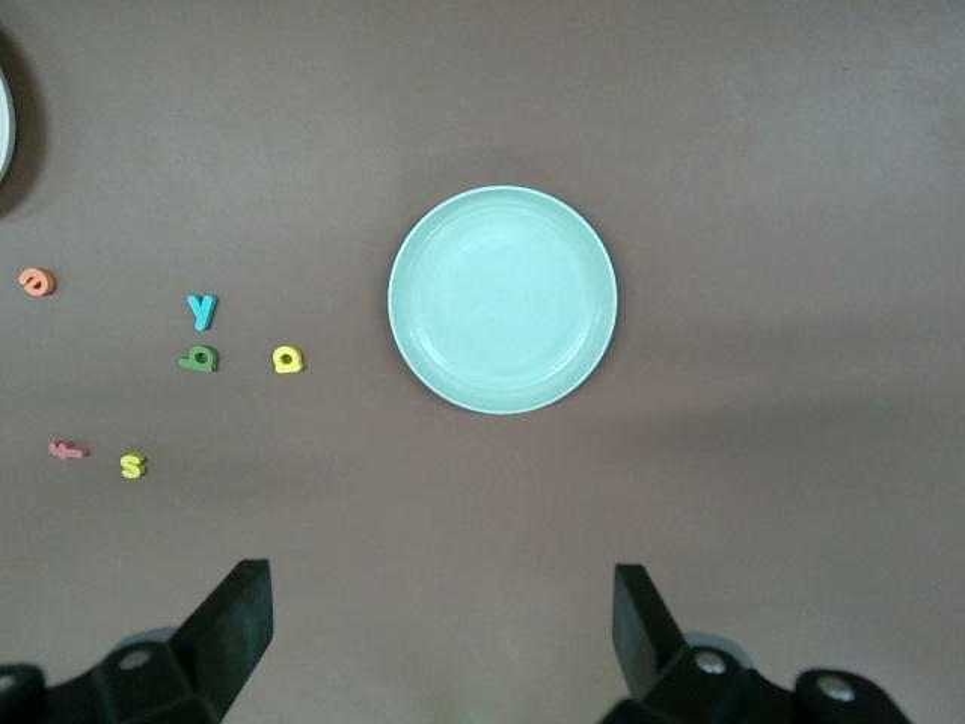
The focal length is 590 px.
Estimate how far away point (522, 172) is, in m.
0.50
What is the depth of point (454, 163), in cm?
50.5
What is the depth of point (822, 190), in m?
0.49
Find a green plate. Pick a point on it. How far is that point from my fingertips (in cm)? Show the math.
Where the fingertips would meet: pixel (447, 576), depth ≈ 16.4 cm
Green plate: pixel (501, 297), depth ≈ 52.5 cm
Ahead = object depth - fingertip depth = 52.5 - 16.4 = 36.1 cm
Right of the fingertips ≈ 2.4 cm
Down from the fingertips ≈ -12.0 cm
Straight-line distance = sqrt(ahead^2 + right^2 + down^2) = sqrt(36.1^2 + 2.4^2 + (-12.0)^2) = 38.1 cm
